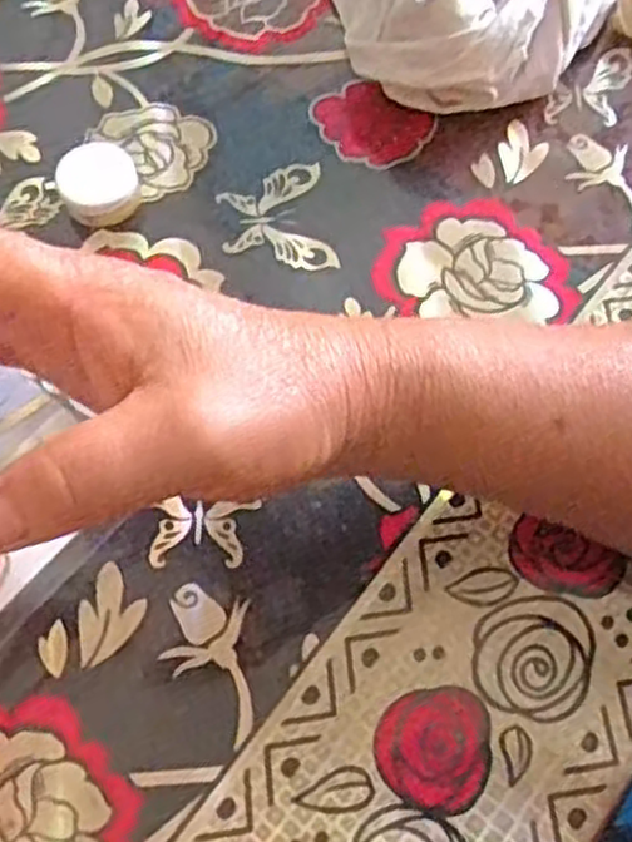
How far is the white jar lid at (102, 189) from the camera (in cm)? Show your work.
Edge pixels: (97, 141), (97, 228)
True size ≈ 3.5 cm
Apparent size = 228 - 141 = 87 px
Focal length ≈ 940 px
Distance = focal length × true size / apparent size = 940 × 3.5 / 87 = 37.8 cm
